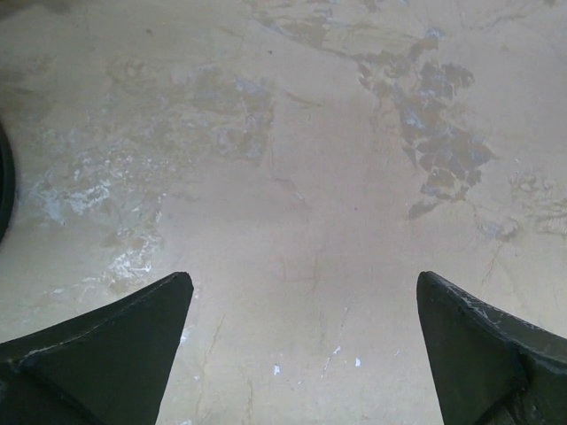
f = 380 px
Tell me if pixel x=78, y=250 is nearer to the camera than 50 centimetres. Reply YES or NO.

YES

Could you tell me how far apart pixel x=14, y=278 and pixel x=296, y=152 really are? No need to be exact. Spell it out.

Twenty-five centimetres

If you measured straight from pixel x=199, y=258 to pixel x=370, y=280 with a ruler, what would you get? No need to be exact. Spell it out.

Fifteen centimetres

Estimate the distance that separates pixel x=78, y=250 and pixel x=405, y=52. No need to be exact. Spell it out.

Thirty-five centimetres

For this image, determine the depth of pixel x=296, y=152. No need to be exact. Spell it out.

Thirty-five centimetres

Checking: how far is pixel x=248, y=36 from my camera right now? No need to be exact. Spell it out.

Thirty-six centimetres

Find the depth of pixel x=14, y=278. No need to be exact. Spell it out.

Thirty-one centimetres

